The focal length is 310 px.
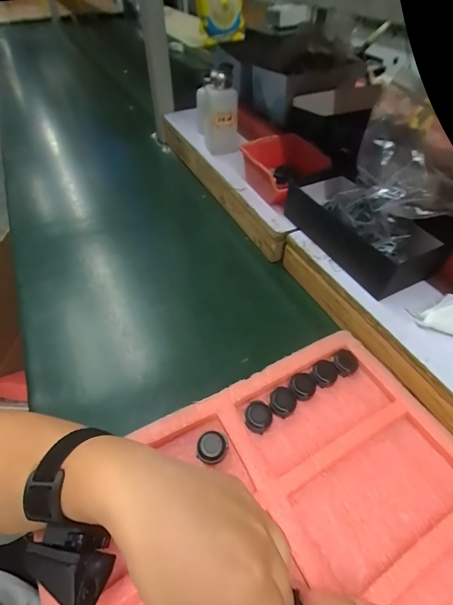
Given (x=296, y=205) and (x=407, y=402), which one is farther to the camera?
(x=296, y=205)

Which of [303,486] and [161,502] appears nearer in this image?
[161,502]

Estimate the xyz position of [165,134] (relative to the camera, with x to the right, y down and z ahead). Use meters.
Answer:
(-0.140, -0.385, 0.709)

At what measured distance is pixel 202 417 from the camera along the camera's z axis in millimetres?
320

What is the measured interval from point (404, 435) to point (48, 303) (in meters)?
0.487

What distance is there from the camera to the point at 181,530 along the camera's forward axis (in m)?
0.171

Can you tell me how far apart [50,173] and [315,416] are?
0.923m

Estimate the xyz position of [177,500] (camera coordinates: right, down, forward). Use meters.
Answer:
(-0.030, 0.120, 0.187)

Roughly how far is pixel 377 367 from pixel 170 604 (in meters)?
0.297

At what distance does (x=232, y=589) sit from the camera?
0.163 m

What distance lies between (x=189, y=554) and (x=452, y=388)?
28.1 centimetres

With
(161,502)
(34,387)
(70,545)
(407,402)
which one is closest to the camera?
(161,502)

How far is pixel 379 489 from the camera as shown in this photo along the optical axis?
0.948 feet

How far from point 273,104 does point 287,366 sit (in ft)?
1.775

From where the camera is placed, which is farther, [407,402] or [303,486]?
[407,402]

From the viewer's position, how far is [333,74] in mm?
547

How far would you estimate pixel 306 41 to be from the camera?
585 millimetres

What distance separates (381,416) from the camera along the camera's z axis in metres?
0.322

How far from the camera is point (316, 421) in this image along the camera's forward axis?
33.4cm

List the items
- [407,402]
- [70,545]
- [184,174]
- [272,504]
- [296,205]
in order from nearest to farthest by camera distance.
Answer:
1. [70,545]
2. [272,504]
3. [407,402]
4. [296,205]
5. [184,174]

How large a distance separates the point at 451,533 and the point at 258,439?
0.579 ft

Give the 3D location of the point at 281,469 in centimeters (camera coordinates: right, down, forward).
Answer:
(5.2, 15.9, 29.4)

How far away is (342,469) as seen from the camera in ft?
0.979
